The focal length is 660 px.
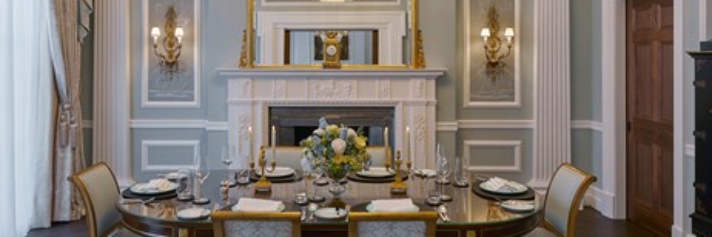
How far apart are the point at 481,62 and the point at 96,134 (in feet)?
12.2

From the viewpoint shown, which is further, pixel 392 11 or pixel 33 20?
pixel 392 11

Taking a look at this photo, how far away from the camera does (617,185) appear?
19.0 feet

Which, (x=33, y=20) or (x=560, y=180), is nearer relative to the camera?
(x=560, y=180)

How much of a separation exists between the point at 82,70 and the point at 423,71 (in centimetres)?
316

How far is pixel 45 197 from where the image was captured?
523 centimetres

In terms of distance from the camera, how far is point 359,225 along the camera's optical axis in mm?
2622

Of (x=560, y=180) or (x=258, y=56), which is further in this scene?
(x=258, y=56)

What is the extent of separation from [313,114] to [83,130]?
85.9 inches

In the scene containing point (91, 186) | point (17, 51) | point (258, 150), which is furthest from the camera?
point (258, 150)

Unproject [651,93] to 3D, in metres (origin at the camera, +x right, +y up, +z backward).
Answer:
(2.39, 0.21, -5.38)

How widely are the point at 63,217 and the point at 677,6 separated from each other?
5.01 meters

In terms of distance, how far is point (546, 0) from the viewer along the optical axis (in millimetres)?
6161

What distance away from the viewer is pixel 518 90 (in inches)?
247

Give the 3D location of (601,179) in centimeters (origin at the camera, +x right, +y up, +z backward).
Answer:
(223, -55, -603)

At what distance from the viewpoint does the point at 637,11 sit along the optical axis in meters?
5.55

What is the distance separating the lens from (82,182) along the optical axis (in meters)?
3.18

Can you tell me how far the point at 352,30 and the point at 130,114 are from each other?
2279 mm

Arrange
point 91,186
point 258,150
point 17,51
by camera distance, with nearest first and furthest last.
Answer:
point 91,186 → point 17,51 → point 258,150

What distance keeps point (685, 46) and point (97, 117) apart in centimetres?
499

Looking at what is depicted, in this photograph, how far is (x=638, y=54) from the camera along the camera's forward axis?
557 cm

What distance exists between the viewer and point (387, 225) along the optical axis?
2.62 meters

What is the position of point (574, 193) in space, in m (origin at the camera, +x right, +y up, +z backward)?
(1.09, -0.37, -3.32)
